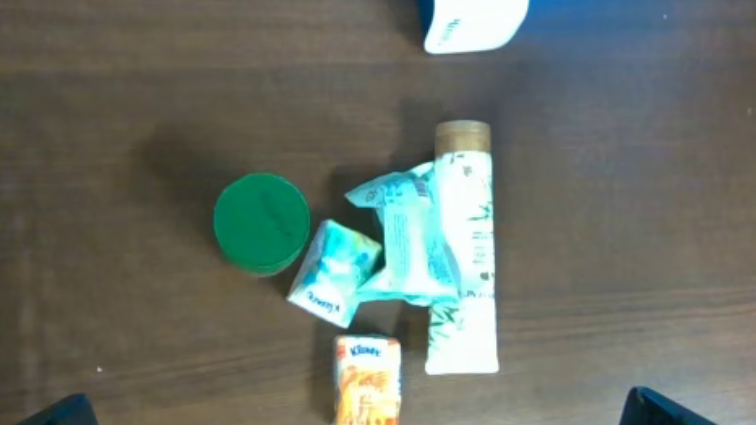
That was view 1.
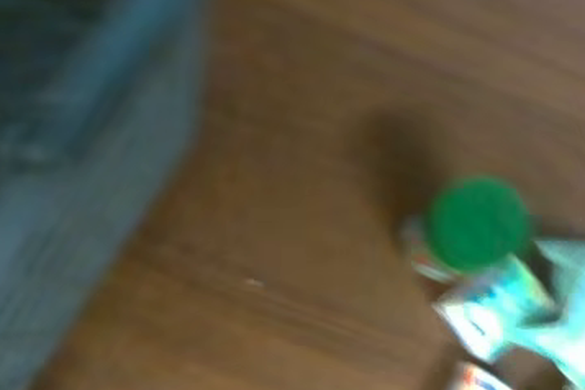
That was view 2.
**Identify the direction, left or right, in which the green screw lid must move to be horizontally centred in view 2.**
left

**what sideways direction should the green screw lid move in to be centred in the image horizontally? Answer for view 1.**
right

